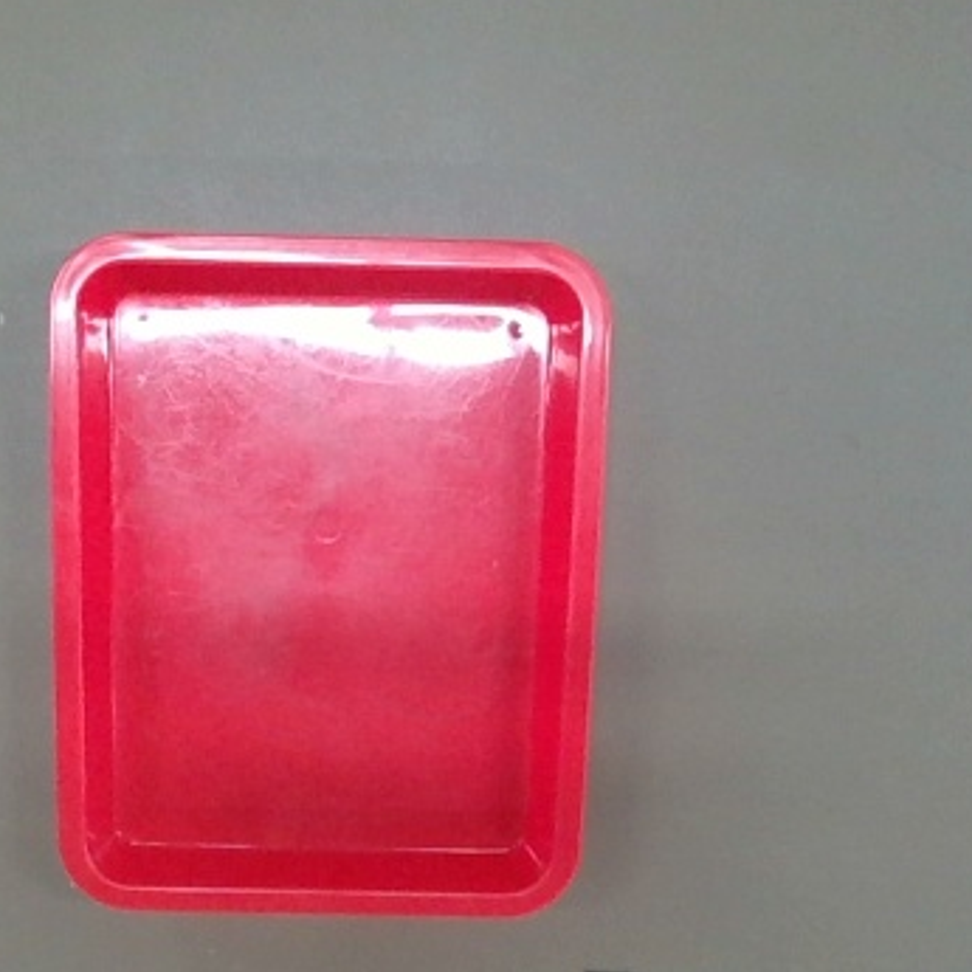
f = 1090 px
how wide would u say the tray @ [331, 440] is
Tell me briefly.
Best guess: 0.266 metres.
